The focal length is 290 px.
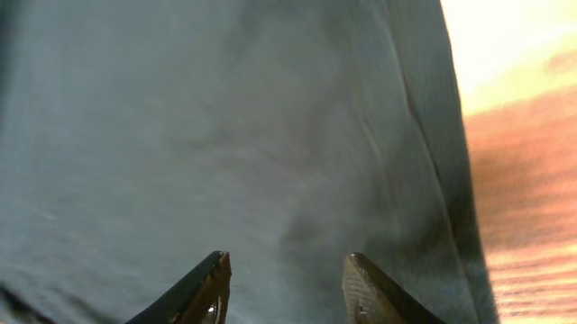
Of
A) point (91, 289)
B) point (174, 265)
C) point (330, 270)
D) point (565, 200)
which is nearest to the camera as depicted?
point (565, 200)

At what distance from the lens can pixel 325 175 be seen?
0.130 meters

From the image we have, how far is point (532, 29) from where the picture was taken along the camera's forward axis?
95 mm

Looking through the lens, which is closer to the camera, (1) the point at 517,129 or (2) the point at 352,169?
(1) the point at 517,129

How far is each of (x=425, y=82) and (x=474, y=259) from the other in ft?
0.227

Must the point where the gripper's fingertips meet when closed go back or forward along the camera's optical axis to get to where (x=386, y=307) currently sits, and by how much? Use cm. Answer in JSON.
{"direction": "back", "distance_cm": 3.6}

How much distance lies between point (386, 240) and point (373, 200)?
0.058 feet

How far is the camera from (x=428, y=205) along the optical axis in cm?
11.3

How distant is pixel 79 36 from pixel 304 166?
0.175 m

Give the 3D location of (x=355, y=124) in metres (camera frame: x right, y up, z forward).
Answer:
(0.029, 0.015, 0.122)

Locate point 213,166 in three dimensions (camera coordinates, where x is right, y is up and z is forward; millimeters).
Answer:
(-38, -3, 155)

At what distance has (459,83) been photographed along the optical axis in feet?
0.345

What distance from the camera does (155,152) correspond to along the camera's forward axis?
17.1cm

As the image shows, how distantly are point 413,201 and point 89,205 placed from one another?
0.208m

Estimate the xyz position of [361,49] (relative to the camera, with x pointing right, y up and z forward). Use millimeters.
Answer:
(30, 45, 118)

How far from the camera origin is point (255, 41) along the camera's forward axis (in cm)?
13.7

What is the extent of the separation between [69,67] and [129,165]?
0.084m

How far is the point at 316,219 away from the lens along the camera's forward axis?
5.25 inches

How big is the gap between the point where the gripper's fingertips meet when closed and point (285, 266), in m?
0.051

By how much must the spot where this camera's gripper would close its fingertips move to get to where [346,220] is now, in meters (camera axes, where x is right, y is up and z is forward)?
(0.027, 0.009, 0.033)

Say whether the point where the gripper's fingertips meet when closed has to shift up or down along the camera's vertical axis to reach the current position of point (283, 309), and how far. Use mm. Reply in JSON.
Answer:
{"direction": "down", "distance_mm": 40}

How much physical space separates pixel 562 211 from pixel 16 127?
1.111 ft

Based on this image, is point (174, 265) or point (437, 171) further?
point (174, 265)

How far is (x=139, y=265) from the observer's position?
18.8 centimetres

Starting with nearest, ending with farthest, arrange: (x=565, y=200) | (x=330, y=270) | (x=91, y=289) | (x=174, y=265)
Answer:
(x=565, y=200) < (x=330, y=270) < (x=174, y=265) < (x=91, y=289)

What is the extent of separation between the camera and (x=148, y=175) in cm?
17.5

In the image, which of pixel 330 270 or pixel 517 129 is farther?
pixel 330 270
